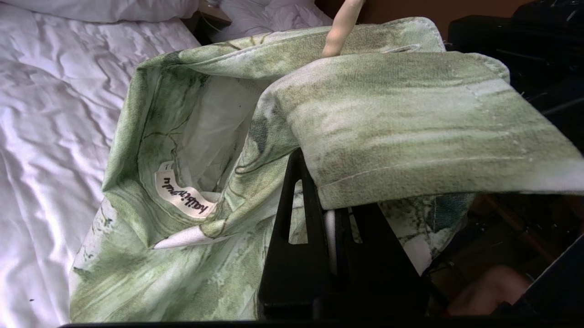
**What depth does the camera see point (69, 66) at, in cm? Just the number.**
59.1

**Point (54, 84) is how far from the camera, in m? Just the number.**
0.538

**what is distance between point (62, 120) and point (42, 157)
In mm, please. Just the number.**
89

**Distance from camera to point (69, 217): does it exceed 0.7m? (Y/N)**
N

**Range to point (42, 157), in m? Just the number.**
0.431

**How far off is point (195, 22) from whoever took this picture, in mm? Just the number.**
1627

